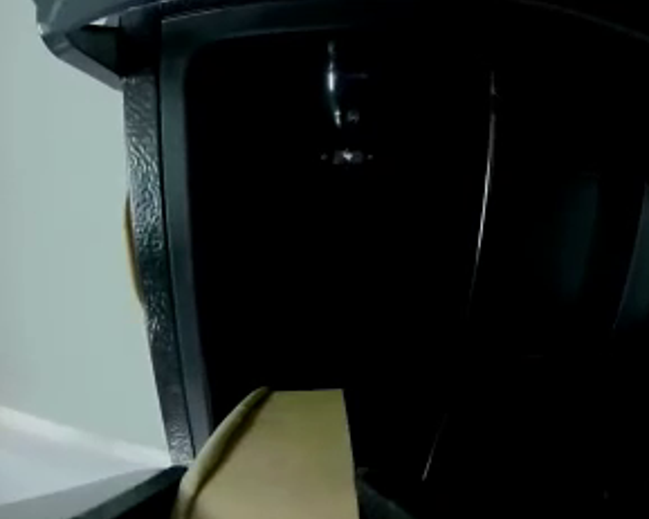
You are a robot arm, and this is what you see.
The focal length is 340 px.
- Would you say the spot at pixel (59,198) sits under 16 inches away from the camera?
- no
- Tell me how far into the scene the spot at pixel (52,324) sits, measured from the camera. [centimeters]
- Estimated at 90.1 centimeters.
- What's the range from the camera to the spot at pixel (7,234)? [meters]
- Its depth is about 0.840 meters.
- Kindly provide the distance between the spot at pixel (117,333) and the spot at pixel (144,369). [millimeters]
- Roughly 142 millimeters in a straight line.
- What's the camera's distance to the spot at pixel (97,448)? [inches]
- It's 37.2 inches away.
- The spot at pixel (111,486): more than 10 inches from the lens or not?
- yes
